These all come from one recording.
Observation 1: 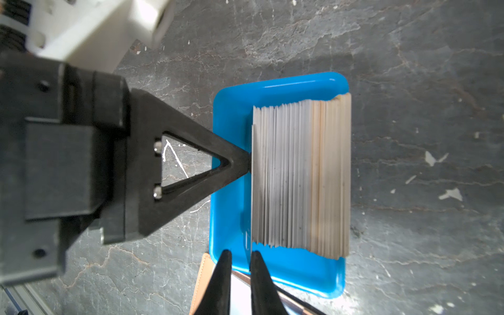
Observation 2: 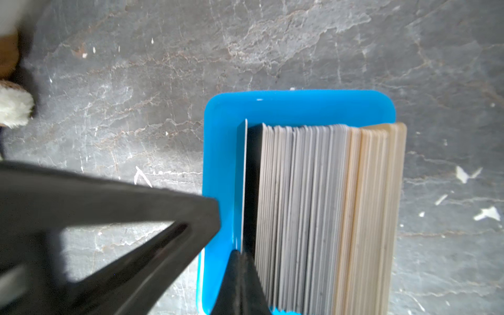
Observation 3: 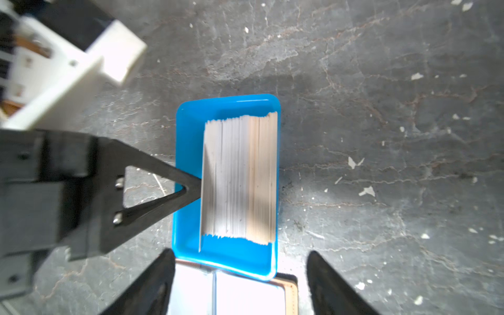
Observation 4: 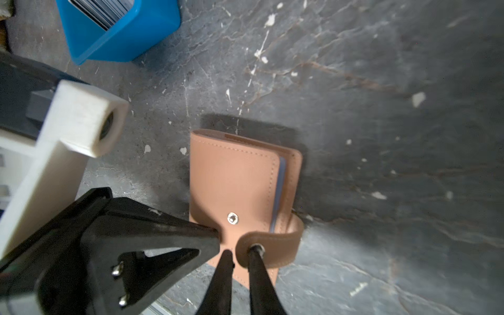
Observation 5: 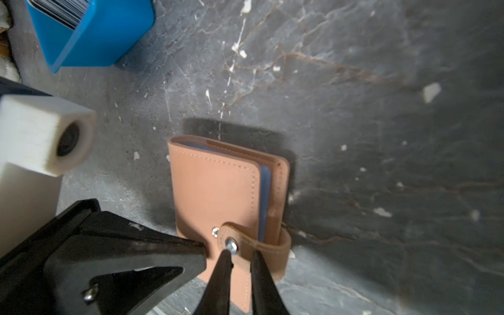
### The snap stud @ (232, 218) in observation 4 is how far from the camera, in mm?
124 millimetres

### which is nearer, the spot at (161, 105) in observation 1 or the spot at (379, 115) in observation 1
the spot at (161, 105) in observation 1

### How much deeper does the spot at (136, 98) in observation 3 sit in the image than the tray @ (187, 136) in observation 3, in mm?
73 millimetres

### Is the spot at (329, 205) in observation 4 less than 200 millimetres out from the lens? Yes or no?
yes

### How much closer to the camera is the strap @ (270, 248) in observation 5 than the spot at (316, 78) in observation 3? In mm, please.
70 millimetres

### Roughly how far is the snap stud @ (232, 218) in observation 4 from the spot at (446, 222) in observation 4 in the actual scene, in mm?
113 millimetres

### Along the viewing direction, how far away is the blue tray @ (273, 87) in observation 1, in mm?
126 millimetres

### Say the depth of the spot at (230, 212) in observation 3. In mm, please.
133 millimetres

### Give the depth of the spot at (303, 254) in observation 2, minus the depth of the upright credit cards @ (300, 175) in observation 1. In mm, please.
-24 millimetres

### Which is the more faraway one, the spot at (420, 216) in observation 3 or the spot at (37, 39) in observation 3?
the spot at (420, 216) in observation 3

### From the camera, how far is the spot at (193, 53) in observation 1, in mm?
205 millimetres

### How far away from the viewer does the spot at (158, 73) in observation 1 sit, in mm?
226 millimetres

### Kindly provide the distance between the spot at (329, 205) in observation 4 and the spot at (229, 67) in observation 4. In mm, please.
109 millimetres

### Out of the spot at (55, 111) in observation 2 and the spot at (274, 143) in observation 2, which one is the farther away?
the spot at (55, 111) in observation 2

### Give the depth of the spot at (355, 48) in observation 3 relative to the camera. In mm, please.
151 millimetres

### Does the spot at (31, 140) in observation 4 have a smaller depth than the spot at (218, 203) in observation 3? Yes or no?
yes

